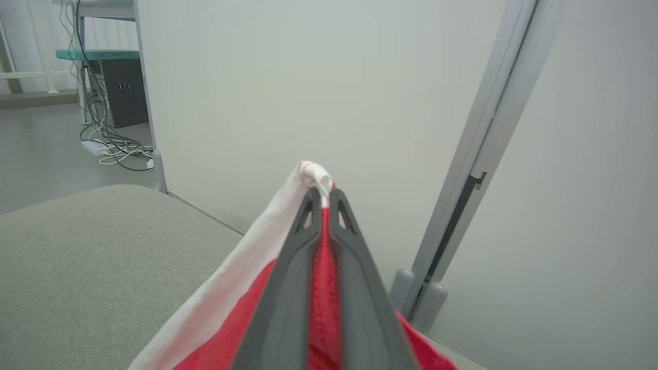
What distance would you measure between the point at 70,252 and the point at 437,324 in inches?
26.53

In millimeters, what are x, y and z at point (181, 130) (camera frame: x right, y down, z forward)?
(-476, -166, 822)

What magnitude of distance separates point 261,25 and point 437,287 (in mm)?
673

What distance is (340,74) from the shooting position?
486 millimetres

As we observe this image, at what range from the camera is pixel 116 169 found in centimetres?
124.4

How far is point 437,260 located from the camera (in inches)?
20.24

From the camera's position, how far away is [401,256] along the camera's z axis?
542mm

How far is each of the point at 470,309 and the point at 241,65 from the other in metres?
0.745

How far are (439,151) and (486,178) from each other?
0.290 ft

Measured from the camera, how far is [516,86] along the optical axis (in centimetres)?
35.8

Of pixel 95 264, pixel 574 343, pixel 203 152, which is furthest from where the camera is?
pixel 203 152

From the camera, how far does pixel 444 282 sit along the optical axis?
0.513 meters

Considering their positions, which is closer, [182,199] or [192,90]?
[192,90]

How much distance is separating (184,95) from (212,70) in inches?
6.42

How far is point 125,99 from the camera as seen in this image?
166.0 centimetres

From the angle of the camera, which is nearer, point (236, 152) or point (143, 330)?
point (143, 330)

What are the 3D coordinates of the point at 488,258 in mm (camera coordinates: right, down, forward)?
(297, 143, 453)

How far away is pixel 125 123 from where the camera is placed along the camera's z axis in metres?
1.708

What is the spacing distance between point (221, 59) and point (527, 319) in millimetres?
872

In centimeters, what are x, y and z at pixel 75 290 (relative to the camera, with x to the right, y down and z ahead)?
(-28.0, 12.3, 26.8)

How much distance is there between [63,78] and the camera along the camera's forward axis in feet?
6.944

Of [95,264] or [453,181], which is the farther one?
[453,181]

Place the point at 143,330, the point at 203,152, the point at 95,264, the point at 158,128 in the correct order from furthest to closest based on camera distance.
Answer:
the point at 158,128 > the point at 203,152 > the point at 95,264 > the point at 143,330
